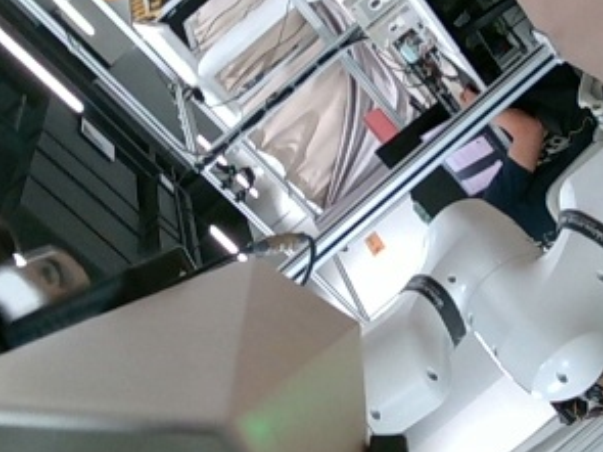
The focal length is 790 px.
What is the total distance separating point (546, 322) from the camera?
2.594 ft

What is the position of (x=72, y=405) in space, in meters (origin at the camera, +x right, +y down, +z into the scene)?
(-0.035, 0.028, 0.131)

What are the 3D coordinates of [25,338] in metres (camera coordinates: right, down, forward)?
(-0.090, 0.037, 0.281)

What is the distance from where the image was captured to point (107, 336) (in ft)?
0.560

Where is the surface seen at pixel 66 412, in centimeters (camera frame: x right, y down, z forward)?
(-3.5, 2.8, 12.9)

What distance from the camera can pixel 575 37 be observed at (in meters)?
1.284

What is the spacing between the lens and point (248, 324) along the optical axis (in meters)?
0.164

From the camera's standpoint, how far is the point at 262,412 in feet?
0.413

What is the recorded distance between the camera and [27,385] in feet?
0.475

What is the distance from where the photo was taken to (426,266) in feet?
2.955

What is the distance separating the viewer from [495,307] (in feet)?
2.694

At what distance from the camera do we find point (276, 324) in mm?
174

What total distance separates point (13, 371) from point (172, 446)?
4.0 centimetres
